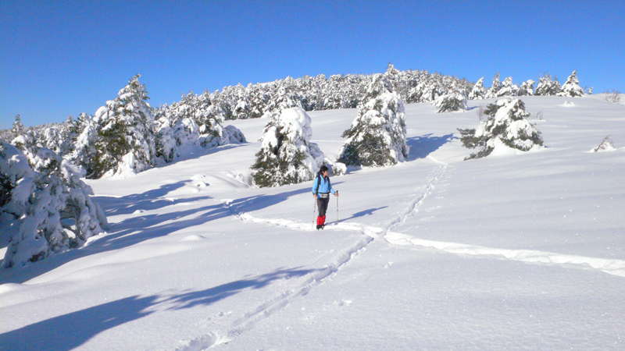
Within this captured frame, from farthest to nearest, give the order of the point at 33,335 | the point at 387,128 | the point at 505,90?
1. the point at 505,90
2. the point at 387,128
3. the point at 33,335

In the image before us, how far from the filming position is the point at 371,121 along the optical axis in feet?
82.9

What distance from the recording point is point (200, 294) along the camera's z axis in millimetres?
4328

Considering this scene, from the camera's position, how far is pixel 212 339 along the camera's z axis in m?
3.24

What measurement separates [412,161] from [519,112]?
867 centimetres

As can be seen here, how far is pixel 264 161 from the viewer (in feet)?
70.3

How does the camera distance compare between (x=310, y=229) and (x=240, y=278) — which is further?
(x=310, y=229)

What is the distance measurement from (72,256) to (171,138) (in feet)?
81.3

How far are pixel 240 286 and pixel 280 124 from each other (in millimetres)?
17433

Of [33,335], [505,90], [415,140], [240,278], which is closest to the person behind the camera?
[33,335]

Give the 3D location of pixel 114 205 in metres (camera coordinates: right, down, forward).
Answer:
(-9.74, 1.48, 16.02)

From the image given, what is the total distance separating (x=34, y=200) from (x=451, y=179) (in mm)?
14751

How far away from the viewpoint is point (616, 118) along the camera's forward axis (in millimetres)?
37500

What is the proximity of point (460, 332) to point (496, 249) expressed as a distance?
270 centimetres

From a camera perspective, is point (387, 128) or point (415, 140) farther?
point (415, 140)

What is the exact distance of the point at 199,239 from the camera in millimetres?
7574

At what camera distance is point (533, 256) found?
459 cm

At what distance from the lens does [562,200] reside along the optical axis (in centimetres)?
747

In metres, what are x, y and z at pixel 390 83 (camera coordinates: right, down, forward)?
(6.56, -7.75, 27.50)

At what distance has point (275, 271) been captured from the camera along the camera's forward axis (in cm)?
501

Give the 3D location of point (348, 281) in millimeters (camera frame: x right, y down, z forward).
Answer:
(483, 1450, 4430)

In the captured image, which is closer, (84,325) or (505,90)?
(84,325)

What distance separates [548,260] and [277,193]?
12.7 m
